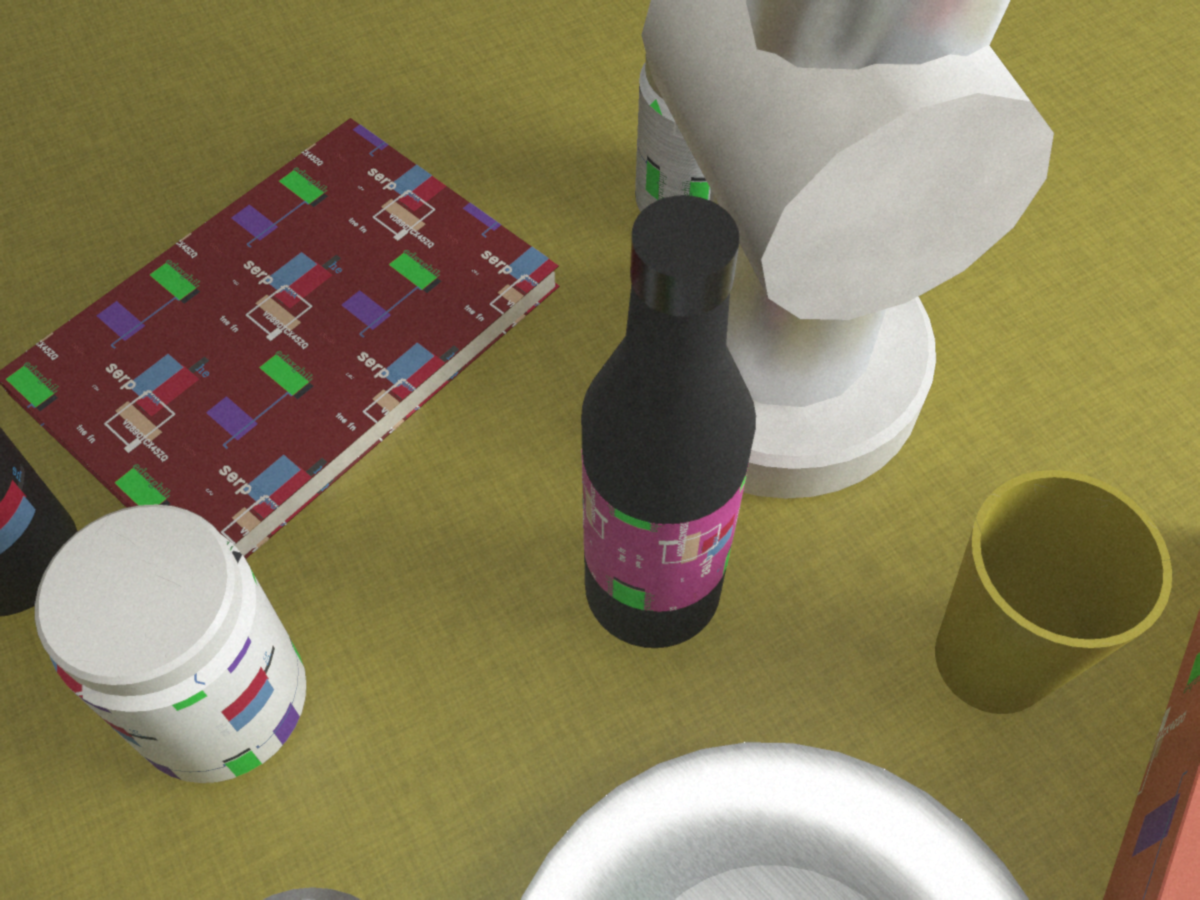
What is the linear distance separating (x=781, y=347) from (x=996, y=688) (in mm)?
160

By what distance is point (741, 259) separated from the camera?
0.476m

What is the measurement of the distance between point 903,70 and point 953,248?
0.279 ft

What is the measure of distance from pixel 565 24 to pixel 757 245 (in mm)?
371

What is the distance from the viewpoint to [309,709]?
1.665 feet

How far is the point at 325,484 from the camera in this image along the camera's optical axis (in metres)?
0.561

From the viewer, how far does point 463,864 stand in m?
0.476

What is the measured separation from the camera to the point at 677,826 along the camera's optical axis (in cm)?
47.2

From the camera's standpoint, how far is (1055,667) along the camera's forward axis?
44.0cm

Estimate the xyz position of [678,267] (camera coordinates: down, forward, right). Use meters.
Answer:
(-0.050, 0.333, 0.021)

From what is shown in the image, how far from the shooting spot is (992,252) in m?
0.633

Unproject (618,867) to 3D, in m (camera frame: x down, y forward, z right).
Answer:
(0.159, 0.464, 0.007)

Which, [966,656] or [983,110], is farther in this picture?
[966,656]

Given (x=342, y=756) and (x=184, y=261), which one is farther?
(x=184, y=261)

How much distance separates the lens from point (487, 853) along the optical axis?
47.8cm

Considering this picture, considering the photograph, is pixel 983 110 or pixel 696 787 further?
pixel 696 787

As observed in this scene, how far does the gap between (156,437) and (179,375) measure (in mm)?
34
